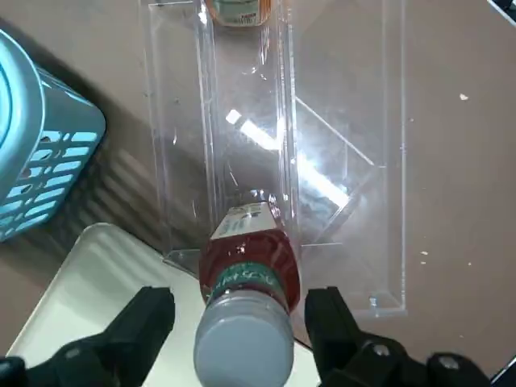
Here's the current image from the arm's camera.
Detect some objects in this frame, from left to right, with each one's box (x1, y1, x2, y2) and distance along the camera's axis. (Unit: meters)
- blue plastic basket: [0, 30, 106, 241], 0.258 m
- white tray: [8, 223, 318, 387], 0.400 m
- clear plastic container: [142, 0, 405, 325], 0.379 m
- red bottle: [199, 202, 300, 313], 0.178 m

